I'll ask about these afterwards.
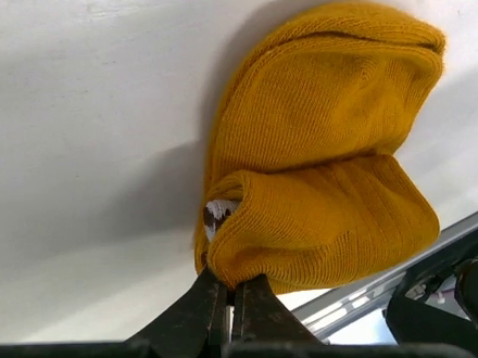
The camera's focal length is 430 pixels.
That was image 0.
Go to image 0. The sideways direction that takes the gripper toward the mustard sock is right.
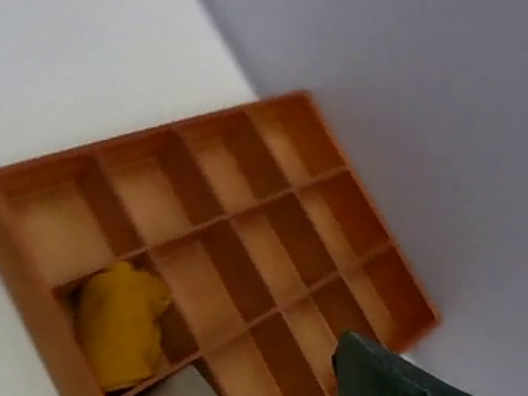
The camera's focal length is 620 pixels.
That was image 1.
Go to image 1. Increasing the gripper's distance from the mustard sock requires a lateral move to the right.
